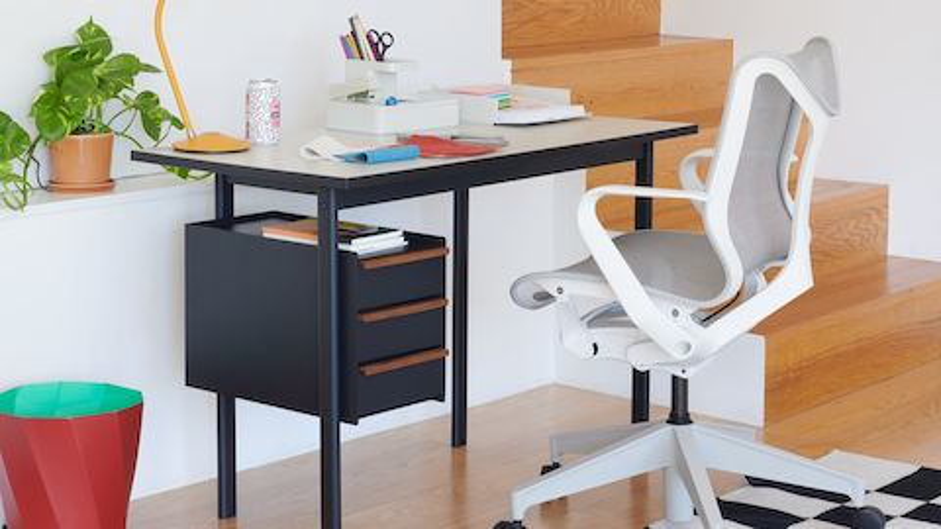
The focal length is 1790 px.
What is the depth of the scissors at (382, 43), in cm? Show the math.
Edges: (376, 29), (376, 61)
Actual size parallel to the image plane ≈ 6.5 cm
Size in the image = 61 - 29 = 32 px
Depth = focal length × actual size / size in the image = 1790 × 6.5 / 32 = 363.6 cm
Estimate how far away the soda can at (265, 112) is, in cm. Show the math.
Edges: (263, 78), (263, 145)
Actual size parallel to the image plane ≈ 12.9 cm
Size in the image = 145 - 78 = 67 px
Depth = focal length × actual size / size in the image = 1790 × 12.9 / 67 = 344.6 cm
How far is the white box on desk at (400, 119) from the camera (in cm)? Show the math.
Edges: (325, 118), (459, 117)
Actual size parallel to the image plane ≈ 26.9 cm
Size in the image = √((459 - 325)² + (118 - 117)²) = 134 px
Depth = focal length × actual size / size in the image = 1790 × 26.9 / 134 = 359.3 cm
